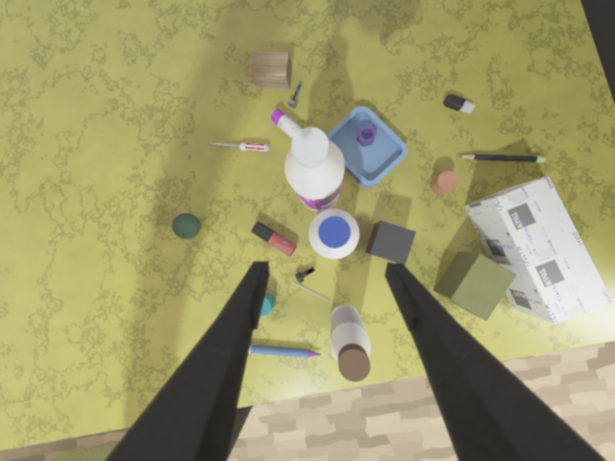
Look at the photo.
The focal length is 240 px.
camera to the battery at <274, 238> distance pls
0.352m
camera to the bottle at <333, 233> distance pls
0.219m
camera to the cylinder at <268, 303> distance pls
0.339m
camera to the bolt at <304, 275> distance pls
0.354m
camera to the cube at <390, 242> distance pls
0.311m
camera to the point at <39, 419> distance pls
0.396m
